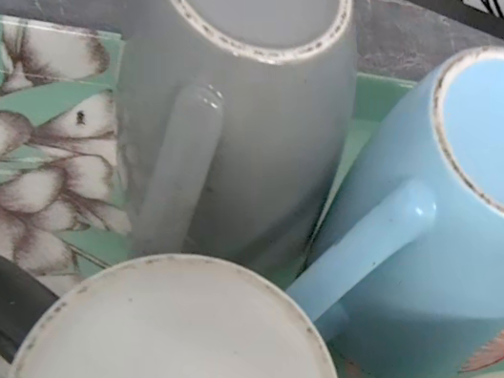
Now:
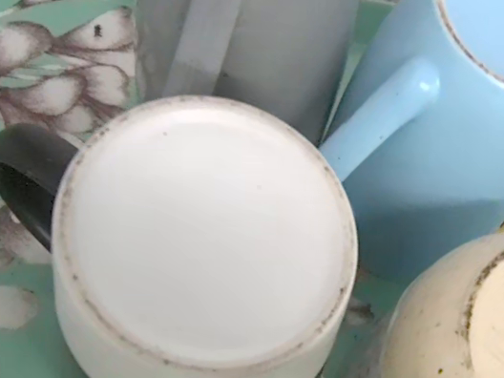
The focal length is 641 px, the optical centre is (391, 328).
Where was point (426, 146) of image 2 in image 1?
[423, 266]
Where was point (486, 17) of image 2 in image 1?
[488, 138]
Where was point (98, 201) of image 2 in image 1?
out of view
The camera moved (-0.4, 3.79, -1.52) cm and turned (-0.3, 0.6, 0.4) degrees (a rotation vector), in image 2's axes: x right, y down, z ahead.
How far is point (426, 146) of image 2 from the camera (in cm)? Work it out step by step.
Same point in image 1: (423, 266)
Lens distortion: small, but non-square pixels can throw off triangulation
Estimated depth: about 20.9 cm
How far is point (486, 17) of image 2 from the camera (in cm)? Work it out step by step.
Same point in image 1: (488, 138)
Lens distortion: small, but non-square pixels can throw off triangulation
Estimated depth: about 19.7 cm
